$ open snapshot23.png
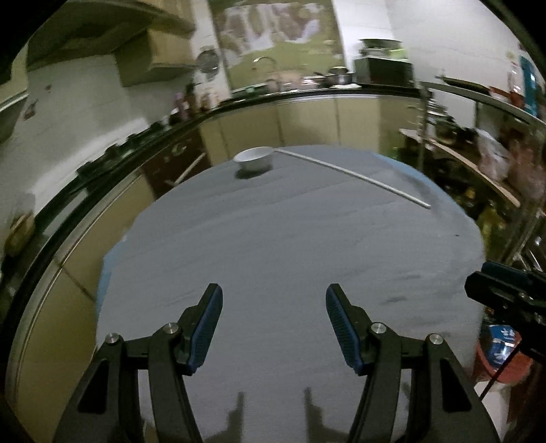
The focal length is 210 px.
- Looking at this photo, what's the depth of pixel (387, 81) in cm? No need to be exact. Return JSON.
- {"answer_cm": 114}
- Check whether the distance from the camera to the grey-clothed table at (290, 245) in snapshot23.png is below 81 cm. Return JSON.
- {"answer": true}
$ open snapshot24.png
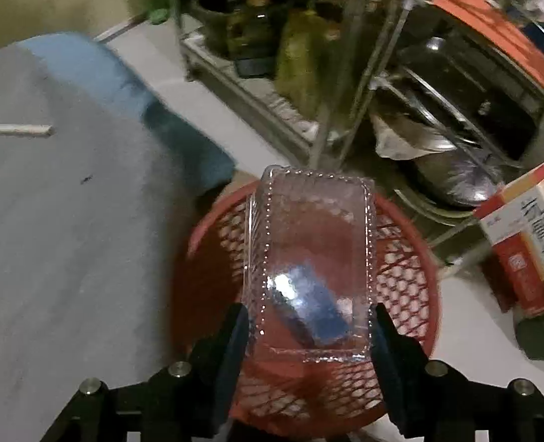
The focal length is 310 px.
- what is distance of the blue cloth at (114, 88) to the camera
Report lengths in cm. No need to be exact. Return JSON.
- {"answer_cm": 26}
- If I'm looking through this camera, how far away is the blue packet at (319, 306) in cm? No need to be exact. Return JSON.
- {"answer_cm": 10}
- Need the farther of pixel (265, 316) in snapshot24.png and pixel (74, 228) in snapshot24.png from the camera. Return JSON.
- {"answer": "pixel (74, 228) in snapshot24.png"}
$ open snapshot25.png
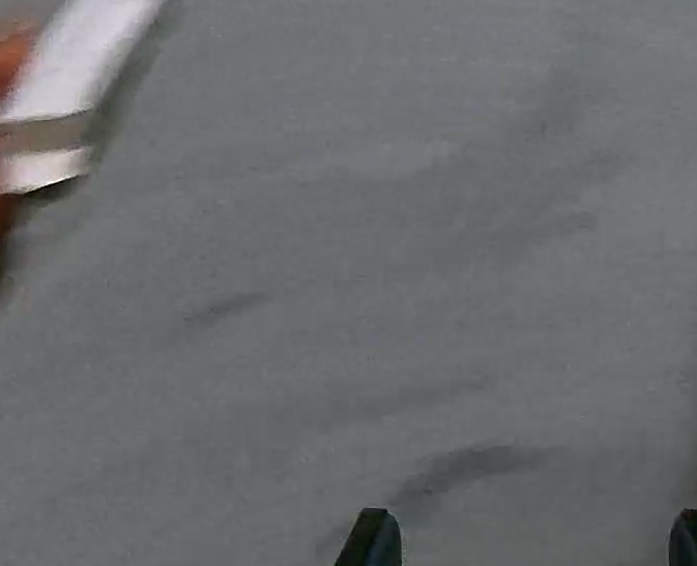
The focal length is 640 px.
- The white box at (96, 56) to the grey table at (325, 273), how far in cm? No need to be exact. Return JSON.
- {"answer_cm": 13}
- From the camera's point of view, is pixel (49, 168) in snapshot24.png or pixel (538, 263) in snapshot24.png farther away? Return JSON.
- {"answer": "pixel (49, 168) in snapshot24.png"}
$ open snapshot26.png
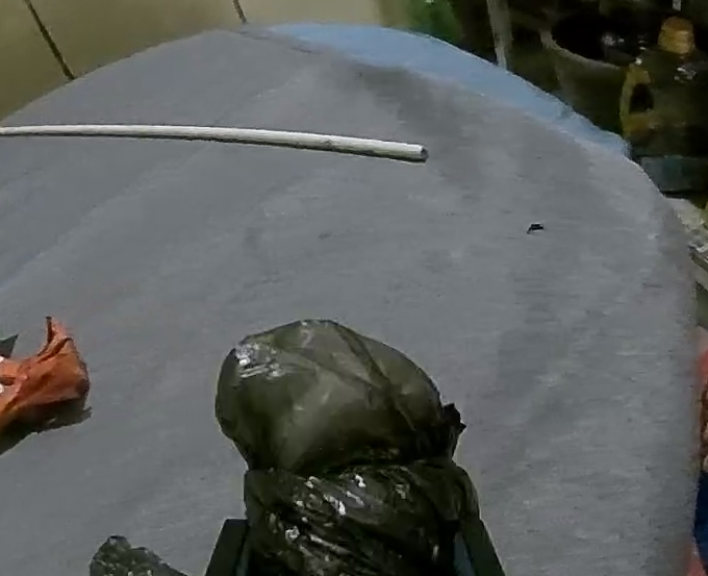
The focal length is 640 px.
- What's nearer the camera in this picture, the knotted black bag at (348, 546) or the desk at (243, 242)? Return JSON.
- {"answer": "knotted black bag"}
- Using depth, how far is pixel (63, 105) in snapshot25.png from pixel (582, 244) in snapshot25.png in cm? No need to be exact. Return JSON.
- {"answer_cm": 19}
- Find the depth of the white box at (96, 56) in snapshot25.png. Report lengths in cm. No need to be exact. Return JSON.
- {"answer_cm": 22}
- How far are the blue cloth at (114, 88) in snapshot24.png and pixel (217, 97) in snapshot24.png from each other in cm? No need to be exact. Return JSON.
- {"answer_cm": 84}
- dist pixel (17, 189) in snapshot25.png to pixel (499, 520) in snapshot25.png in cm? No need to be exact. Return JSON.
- {"answer_cm": 20}
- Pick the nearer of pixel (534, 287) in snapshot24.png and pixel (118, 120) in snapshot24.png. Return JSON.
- {"answer": "pixel (534, 287) in snapshot24.png"}
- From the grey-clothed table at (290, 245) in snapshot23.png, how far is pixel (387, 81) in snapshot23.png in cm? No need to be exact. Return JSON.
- {"answer_cm": 171}
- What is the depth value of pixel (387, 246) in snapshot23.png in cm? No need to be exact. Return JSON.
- {"answer_cm": 31}
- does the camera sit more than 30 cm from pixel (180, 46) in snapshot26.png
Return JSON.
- {"answer": true}
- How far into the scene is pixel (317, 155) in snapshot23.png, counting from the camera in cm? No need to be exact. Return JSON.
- {"answer_cm": 63}
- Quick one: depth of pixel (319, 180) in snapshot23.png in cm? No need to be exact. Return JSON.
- {"answer_cm": 50}
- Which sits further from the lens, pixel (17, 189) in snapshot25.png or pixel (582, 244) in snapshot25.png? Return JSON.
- {"answer": "pixel (17, 189) in snapshot25.png"}
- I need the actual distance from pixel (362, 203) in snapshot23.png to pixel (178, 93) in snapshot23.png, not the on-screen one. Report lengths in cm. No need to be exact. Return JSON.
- {"answer_cm": 147}
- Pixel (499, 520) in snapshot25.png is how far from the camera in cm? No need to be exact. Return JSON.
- {"answer_cm": 15}
